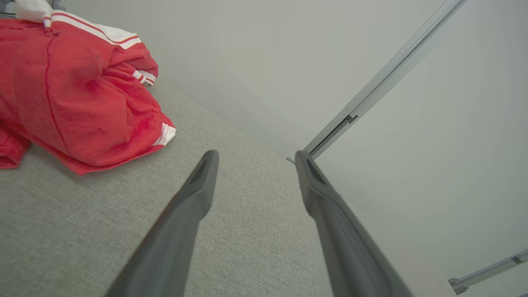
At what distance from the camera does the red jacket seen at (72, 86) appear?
roughly 14.8 cm

